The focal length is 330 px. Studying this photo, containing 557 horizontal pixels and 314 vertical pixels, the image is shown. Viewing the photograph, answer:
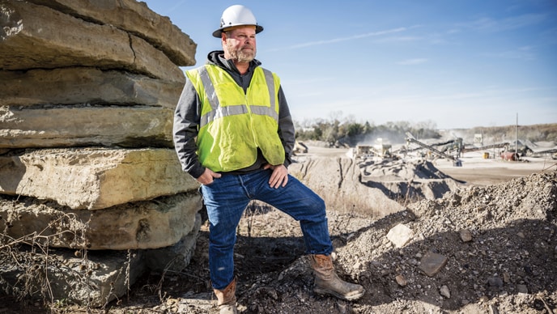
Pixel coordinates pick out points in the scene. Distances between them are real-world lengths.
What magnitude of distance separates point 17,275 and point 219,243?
2078 millimetres

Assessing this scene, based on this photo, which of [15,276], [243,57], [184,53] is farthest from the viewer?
[184,53]

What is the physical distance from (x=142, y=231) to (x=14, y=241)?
3.41ft

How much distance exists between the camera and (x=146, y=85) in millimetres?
3752

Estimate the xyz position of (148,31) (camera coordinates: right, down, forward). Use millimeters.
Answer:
(-1560, -1501, 3957)

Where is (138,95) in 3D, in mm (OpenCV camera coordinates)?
(-1529, -669, 3609)

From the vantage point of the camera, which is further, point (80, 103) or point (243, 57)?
point (80, 103)

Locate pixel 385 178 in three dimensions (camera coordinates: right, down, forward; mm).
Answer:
(3668, 734, 11273)

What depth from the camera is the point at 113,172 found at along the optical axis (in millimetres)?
3035

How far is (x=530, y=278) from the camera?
2758 millimetres

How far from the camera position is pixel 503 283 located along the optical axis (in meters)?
2.76

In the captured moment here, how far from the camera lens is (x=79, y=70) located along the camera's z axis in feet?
11.7

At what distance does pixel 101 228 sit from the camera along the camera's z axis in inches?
127

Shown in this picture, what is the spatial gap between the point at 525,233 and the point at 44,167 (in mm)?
4667

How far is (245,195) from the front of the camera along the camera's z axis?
8.91 feet

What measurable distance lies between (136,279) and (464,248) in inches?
135

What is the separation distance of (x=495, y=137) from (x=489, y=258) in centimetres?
5591

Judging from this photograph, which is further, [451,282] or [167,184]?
[167,184]

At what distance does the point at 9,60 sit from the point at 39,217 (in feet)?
5.22

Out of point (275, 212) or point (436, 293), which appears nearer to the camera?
point (436, 293)

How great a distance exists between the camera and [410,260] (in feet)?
10.1

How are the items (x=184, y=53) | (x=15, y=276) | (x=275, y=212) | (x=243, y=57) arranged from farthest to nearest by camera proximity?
(x=275, y=212) > (x=184, y=53) > (x=15, y=276) > (x=243, y=57)

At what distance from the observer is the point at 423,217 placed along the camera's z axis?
3.62 metres
